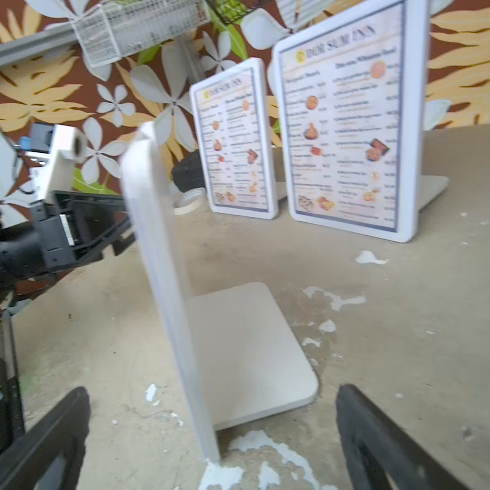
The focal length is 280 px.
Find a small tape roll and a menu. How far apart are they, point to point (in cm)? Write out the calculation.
Small tape roll: pixel (190, 201), depth ≈ 67.4 cm
Menu: pixel (342, 68), depth ≈ 28.8 cm
Difference in the image plane ≈ 20.3 cm
Depth difference = 67.4 - 28.8 = 38.6 cm
Straight-line distance = sqrt(difference in the image plane^2 + depth difference^2) = sqrt(20.3^2 + 38.6^2) = 43.6 cm
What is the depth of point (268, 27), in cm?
61.4
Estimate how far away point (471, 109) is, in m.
0.46
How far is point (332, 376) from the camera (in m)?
0.23
